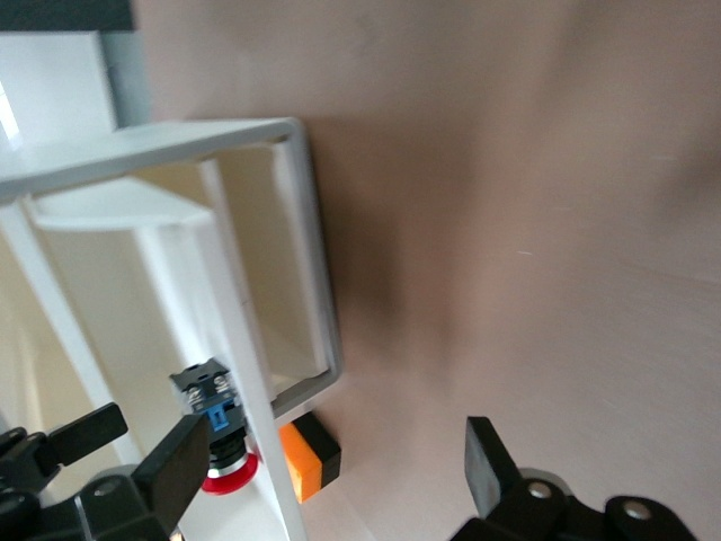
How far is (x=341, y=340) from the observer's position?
1.536ft

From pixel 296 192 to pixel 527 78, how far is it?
0.762 ft

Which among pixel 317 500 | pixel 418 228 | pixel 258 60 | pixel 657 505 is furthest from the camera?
pixel 317 500

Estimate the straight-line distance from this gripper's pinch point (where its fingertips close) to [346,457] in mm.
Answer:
437

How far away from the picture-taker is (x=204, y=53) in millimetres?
502

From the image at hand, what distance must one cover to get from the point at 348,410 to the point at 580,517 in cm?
42.9

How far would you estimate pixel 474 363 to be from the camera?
1.036 ft

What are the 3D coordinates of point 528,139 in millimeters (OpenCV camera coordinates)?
(86, -71, 227)

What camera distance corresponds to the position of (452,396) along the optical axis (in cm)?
34.9

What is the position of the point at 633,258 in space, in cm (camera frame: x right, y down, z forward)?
(12.8, -0.8, 20.5)

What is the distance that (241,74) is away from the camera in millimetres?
451

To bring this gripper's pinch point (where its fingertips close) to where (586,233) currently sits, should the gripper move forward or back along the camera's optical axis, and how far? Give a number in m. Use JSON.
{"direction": "forward", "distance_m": 0.055}

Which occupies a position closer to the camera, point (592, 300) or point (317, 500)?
point (592, 300)

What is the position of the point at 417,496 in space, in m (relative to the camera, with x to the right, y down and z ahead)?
(0.055, 0.229, 0.450)

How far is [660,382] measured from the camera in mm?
214

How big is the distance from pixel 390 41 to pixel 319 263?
0.214 m

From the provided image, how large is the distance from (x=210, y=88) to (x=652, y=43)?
1.576 ft

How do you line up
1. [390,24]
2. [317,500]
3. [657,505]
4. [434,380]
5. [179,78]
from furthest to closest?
[317,500]
[179,78]
[434,380]
[390,24]
[657,505]

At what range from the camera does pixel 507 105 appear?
230mm

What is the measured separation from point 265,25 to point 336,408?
420 millimetres

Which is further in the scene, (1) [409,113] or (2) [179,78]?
(2) [179,78]

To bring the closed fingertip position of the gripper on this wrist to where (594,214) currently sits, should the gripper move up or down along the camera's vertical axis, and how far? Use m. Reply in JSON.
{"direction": "up", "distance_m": 0.092}

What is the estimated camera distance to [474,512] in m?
0.376

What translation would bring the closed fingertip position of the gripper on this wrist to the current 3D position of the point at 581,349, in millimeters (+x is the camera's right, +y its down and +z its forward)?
(132, -21, 78)

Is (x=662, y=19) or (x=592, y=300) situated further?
(x=592, y=300)

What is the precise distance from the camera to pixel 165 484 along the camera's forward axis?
119mm

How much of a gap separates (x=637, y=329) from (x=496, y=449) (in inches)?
5.28
